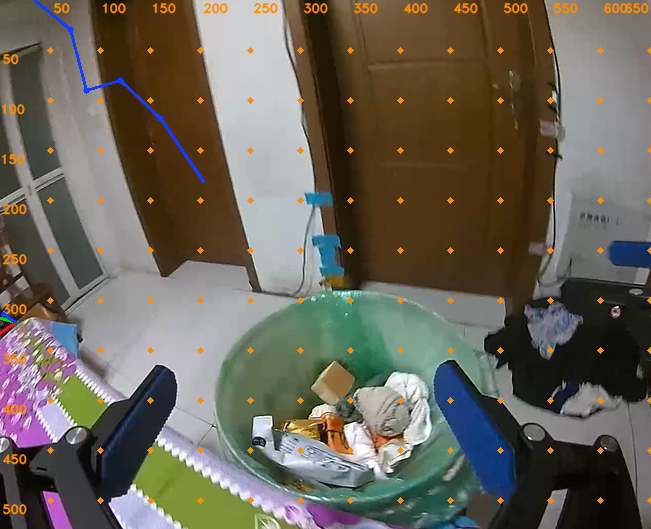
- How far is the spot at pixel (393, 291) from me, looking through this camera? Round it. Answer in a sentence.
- The distance between the lens and the spot at pixel (393, 291) is 1.6 m.
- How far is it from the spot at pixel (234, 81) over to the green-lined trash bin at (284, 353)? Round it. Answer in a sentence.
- distance from the spot at pixel (234, 81) to the green-lined trash bin at (284, 353) is roughly 1.2 m
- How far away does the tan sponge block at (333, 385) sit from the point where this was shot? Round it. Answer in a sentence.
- The tan sponge block at (333, 385) sits 0.4 m from the camera.
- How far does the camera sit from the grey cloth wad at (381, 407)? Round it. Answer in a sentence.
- Seen from the camera, the grey cloth wad at (381, 407) lies at a depth of 0.3 m.
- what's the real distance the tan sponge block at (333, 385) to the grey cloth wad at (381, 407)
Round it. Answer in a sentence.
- distance from the tan sponge block at (333, 385) to the grey cloth wad at (381, 407) is roughly 0.1 m
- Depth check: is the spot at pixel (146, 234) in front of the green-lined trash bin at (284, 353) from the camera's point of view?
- No.
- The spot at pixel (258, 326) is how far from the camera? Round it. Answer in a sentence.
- Looking through the camera, the spot at pixel (258, 326) is about 0.3 m away.
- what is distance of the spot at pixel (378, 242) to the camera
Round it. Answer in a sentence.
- The distance between the lens and the spot at pixel (378, 242) is 1.6 m.
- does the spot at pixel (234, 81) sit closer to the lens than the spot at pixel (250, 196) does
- Yes.
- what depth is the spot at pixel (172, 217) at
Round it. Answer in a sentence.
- From the viewpoint of this photo, the spot at pixel (172, 217) is 2.1 m away.
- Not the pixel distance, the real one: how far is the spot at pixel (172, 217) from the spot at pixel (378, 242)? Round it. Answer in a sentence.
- The Euclidean distance from the spot at pixel (172, 217) to the spot at pixel (378, 242) measures 1.5 m.
